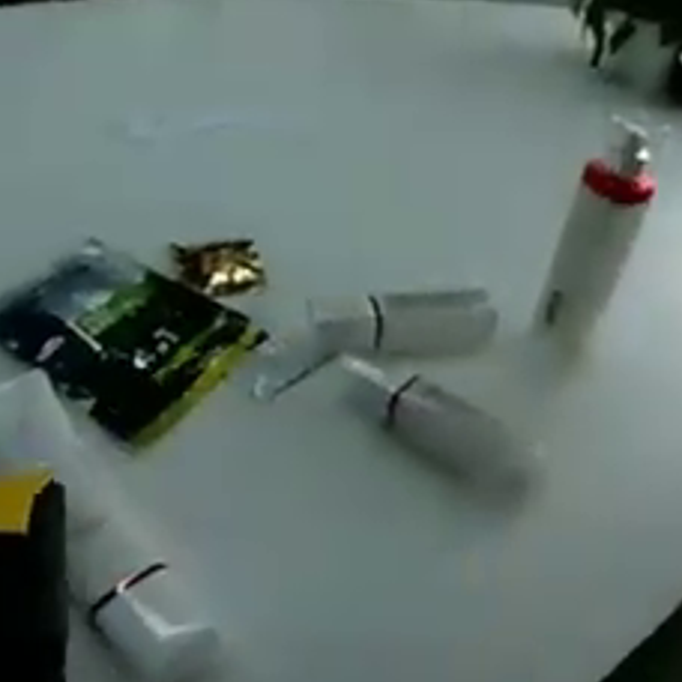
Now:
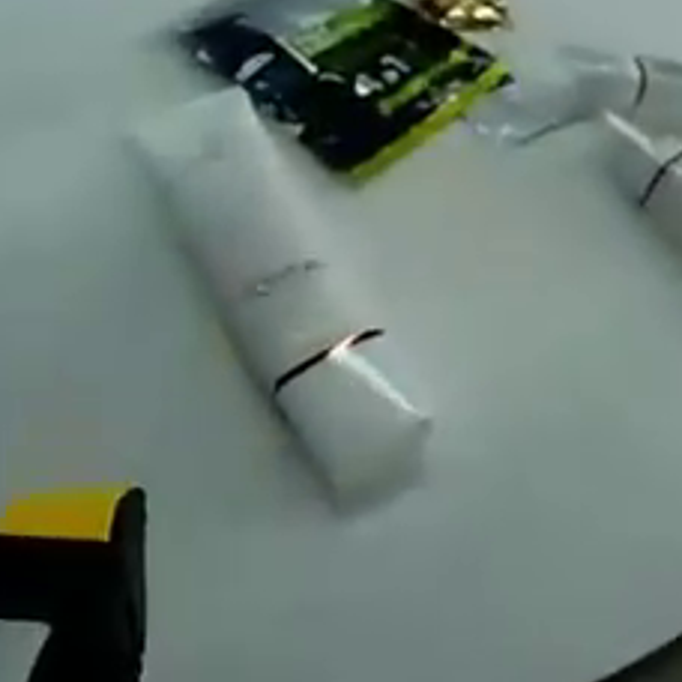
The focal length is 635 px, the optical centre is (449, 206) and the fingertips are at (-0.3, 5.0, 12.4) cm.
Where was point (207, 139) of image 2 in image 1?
[17, 417]
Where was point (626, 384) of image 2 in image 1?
[389, 585]
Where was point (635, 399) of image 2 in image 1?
[398, 596]
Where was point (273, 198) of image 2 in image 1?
[73, 466]
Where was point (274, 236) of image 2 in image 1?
[78, 496]
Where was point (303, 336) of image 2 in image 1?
[107, 574]
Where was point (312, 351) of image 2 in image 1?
[110, 586]
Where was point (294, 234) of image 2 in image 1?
[93, 495]
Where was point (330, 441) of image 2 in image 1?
[139, 654]
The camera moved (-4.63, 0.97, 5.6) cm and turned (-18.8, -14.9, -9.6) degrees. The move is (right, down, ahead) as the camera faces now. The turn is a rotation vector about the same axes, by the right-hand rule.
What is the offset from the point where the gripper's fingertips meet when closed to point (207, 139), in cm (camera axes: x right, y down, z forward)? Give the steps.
Match in image 1: (17, 417)
Lens distortion: too large to triangulate
Depth ≈ 26.5 cm
Right of the camera ≈ -10.7 cm
Down from the camera ≈ -3.0 cm
Offset = (right, down, depth) - fingertips = (-10.7, -3.0, 26.5) - (-0.3, 5.0, 12.4) = (-10.4, -8.0, 14.1) cm
Is that point where the fingertips would close? no
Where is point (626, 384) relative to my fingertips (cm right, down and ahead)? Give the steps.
Match in image 1: (389, 585)
Lens distortion: too large to triangulate
Depth ≈ 23.7 cm
Right of the camera ≈ 7.0 cm
Down from the camera ≈ 7.0 cm
Offset = (right, down, depth) - fingertips = (7.0, 7.0, 23.7) - (-0.3, 5.0, 12.4) = (7.3, 2.0, 11.3) cm
Is that point where the fingertips would close? no
